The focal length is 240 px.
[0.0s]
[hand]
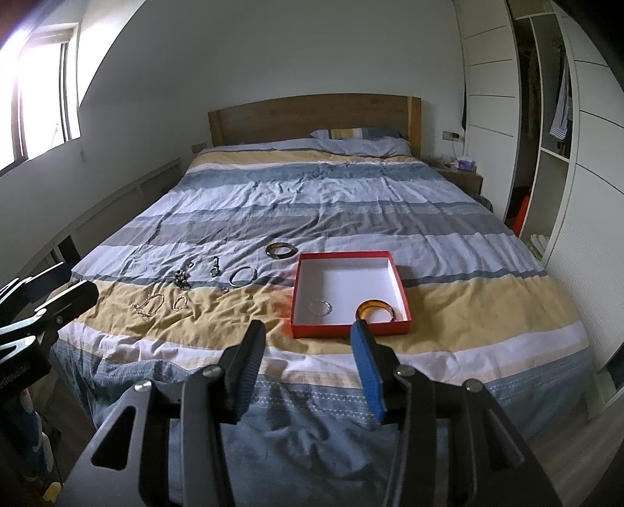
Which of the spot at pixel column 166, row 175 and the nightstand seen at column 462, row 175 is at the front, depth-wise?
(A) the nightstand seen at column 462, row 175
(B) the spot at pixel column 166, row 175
A
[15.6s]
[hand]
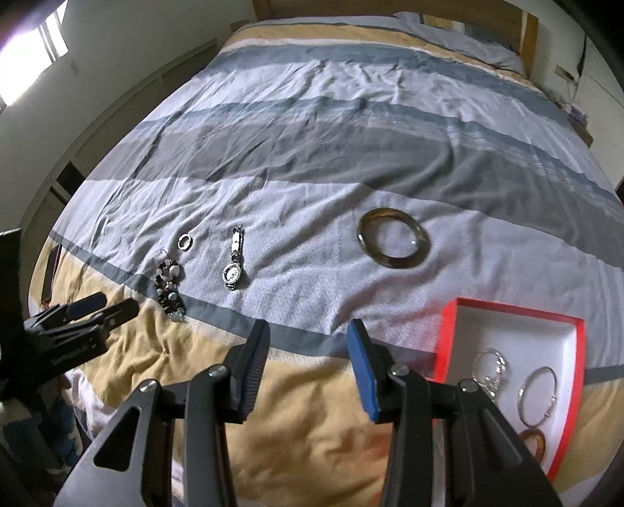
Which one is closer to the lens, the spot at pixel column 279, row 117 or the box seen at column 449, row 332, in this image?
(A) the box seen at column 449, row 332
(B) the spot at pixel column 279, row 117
A
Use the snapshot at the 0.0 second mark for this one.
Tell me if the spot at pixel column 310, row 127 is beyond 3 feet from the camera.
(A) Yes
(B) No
A
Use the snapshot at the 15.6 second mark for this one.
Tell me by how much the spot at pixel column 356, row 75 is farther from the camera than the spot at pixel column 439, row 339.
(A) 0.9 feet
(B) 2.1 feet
A
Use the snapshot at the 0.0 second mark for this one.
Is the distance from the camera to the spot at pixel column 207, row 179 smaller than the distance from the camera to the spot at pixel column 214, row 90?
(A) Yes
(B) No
A
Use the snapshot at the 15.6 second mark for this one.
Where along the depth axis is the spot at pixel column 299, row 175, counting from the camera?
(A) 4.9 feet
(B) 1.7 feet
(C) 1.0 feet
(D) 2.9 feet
C
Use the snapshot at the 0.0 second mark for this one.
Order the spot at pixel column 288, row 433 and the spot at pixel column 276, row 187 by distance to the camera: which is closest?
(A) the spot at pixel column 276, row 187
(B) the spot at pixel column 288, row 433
B
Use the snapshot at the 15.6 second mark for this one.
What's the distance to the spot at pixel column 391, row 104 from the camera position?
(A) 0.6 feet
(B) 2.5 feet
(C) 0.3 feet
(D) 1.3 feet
D
